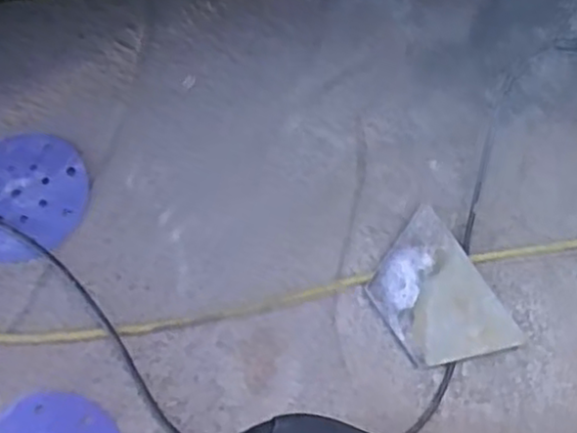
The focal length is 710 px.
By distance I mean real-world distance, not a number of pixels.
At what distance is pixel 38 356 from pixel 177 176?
229mm

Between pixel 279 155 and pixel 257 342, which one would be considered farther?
pixel 279 155

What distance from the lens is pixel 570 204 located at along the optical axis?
2.499 feet

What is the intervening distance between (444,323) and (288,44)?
38.4 centimetres

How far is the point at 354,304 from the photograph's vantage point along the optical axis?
0.742 metres

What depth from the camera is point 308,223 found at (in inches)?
30.61

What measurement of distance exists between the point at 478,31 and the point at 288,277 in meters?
0.382

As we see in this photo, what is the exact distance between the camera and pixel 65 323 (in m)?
0.763

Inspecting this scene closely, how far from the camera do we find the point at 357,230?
770 millimetres

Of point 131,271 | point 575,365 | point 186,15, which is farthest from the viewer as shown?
point 186,15

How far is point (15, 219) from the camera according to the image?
800 millimetres

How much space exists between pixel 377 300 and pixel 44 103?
451mm

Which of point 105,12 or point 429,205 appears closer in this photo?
point 429,205

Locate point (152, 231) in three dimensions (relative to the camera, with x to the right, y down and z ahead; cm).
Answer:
(-14.0, 1.5, 78.4)

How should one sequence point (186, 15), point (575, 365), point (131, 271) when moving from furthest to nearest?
point (186, 15), point (131, 271), point (575, 365)

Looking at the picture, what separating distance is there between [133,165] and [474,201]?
0.378m

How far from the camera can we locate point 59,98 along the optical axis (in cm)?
87.0

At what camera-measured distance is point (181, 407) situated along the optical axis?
2.372 feet

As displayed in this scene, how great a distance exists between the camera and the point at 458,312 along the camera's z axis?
0.720 metres

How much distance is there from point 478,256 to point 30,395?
0.466m

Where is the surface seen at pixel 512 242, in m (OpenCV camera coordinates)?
(0.249, 0.029, 0.755)

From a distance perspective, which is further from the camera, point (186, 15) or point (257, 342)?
point (186, 15)

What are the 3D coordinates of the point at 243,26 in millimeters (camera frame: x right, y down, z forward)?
(-52, -231, 875)
